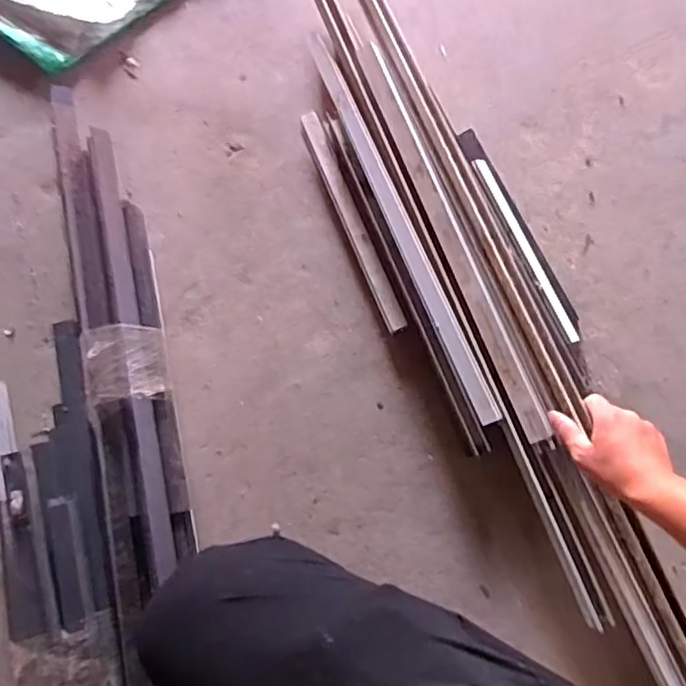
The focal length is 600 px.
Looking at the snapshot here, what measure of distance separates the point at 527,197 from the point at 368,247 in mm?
237

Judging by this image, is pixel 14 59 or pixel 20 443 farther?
pixel 14 59

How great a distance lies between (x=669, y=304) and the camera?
81.3 cm

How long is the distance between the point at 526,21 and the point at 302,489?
74.4 centimetres

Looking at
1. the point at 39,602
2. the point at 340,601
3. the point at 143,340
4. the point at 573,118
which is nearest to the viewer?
the point at 340,601

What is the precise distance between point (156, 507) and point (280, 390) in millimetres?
211

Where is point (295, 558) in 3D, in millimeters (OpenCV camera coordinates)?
(-41, 186, 520)

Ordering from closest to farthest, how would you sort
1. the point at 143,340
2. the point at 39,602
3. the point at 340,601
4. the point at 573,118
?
1. the point at 340,601
2. the point at 39,602
3. the point at 143,340
4. the point at 573,118

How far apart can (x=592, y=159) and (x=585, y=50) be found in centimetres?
17.7

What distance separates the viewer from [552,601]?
0.743 m

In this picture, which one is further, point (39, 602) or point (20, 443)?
point (20, 443)

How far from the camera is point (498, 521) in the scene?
763 mm

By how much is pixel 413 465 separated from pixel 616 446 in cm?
24.7

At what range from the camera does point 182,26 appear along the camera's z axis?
2.935ft

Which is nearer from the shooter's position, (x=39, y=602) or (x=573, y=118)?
(x=39, y=602)

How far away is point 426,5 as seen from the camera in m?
0.875

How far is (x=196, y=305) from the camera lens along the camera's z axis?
0.807 m

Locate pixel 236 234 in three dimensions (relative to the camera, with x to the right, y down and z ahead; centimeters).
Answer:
(-14.6, -15.0, 82.4)

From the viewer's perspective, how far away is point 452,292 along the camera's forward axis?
755 millimetres

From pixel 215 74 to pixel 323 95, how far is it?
166 mm

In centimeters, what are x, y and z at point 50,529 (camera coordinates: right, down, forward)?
(-33.2, 21.1, 68.0)

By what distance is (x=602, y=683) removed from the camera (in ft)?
2.349

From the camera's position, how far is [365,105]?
2.650ft
